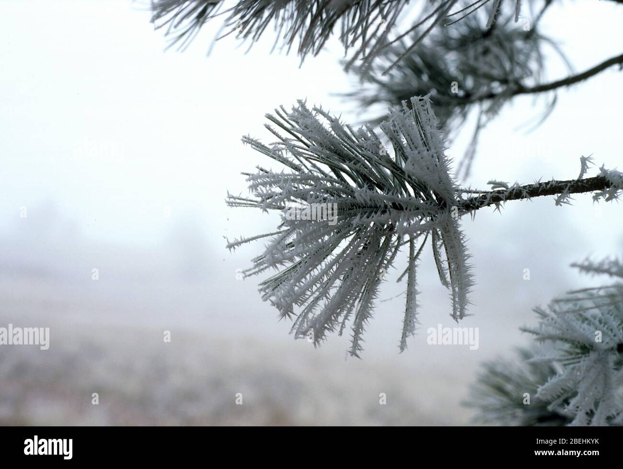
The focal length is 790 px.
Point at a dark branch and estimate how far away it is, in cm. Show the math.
Pixel: (536, 192)
Edges: (461, 204), (607, 180)
Apparent size = sqrt((607 - 461)**2 + (204 - 180)**2) = 148 px
Real size ~ 6.5 cm
Depth = focal length * real size / apparent size = 790 * 6.5 / 148 = 34.7 cm
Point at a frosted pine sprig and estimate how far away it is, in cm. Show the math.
Pixel: (362, 220)
Edges: (319, 342), (405, 103)
Apparent size = sqrt((405 - 319)**2 + (342 - 103)**2) = 254 px
Real size ~ 12.0 cm
Depth = focal length * real size / apparent size = 790 * 12.0 / 254 = 37.3 cm
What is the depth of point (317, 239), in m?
0.37
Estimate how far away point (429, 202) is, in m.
0.38
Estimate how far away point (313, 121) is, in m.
0.36
